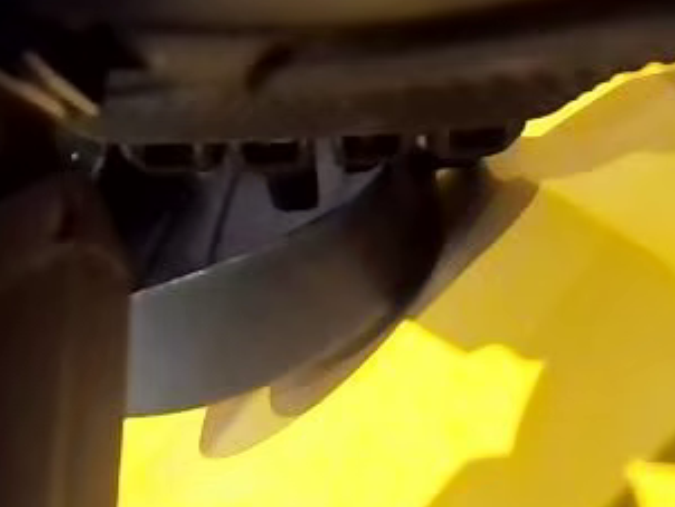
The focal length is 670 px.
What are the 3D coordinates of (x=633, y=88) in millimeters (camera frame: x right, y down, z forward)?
(59, -33, 147)

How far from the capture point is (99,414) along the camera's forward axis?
0.192 ft

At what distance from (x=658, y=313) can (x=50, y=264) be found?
91 mm

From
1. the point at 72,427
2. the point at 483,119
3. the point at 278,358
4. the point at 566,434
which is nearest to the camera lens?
the point at 72,427

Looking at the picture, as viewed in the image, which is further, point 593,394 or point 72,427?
point 593,394

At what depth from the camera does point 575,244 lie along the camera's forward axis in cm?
13.0

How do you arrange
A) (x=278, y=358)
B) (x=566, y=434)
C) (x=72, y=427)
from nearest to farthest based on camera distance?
(x=72, y=427) < (x=566, y=434) < (x=278, y=358)

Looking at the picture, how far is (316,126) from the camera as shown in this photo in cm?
7.4

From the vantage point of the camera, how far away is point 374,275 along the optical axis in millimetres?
147

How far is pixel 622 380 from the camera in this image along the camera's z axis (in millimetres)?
104

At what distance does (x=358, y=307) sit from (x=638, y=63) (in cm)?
8.9

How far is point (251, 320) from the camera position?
0.459 ft

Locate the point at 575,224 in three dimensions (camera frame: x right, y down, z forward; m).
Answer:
(0.045, -0.005, 0.134)

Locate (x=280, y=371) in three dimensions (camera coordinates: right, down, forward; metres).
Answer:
(-0.012, 0.026, 0.145)

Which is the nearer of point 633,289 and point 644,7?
point 644,7

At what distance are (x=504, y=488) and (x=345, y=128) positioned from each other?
6.5cm

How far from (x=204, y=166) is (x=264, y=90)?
0.048 metres

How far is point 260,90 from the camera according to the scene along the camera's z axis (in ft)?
0.211

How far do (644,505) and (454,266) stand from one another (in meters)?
0.068

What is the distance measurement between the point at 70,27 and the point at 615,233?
10.2cm

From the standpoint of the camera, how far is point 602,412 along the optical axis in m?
0.103

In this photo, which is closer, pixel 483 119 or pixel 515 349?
pixel 483 119

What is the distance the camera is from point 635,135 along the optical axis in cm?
13.8
